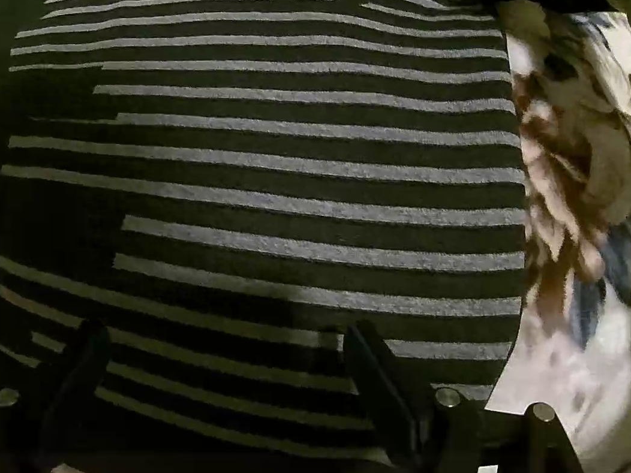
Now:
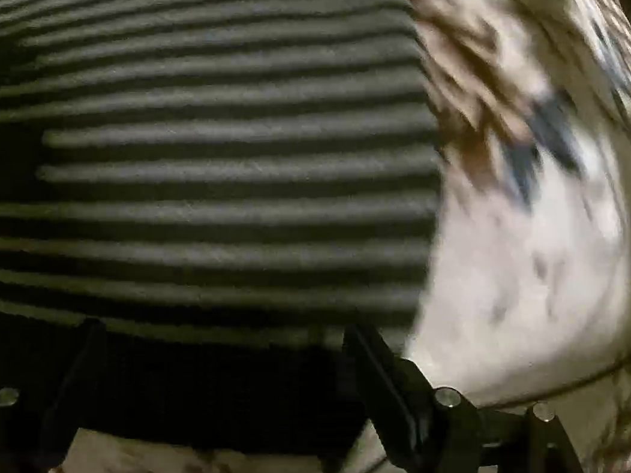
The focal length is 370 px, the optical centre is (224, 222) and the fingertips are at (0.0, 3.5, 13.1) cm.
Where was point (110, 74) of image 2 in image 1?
[182, 119]
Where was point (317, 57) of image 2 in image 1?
[408, 139]
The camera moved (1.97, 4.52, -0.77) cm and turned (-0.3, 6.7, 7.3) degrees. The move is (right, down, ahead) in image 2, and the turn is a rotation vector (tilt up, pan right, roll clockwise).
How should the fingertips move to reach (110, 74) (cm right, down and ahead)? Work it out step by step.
In image 1: (182, 119)
Lens distortion: too large to triangulate
Depth ≈ 17.4 cm
Right of the camera ≈ -5.9 cm
Down from the camera ≈ -7.7 cm
Offset = (right, down, depth) - fingertips = (-5.9, -7.7, 17.4) - (0.0, 3.5, 13.1) = (-5.9, -11.2, 4.3) cm
Between the fingers? no
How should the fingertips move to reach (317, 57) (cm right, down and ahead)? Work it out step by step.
In image 1: (408, 139)
Lens distortion: too large to triangulate
Depth ≈ 16.3 cm
Right of the camera ≈ 4.5 cm
Down from the camera ≈ -8.0 cm
Offset = (right, down, depth) - fingertips = (4.5, -8.0, 16.3) - (0.0, 3.5, 13.1) = (4.5, -11.5, 3.2) cm
Between the fingers? no
